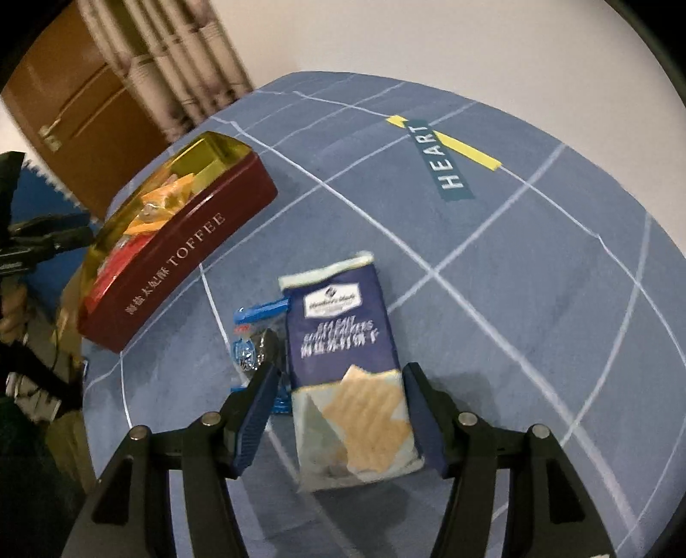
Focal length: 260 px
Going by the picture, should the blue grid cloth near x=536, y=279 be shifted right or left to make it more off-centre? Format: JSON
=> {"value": "right"}
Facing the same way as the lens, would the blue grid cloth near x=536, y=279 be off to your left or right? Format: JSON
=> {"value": "right"}
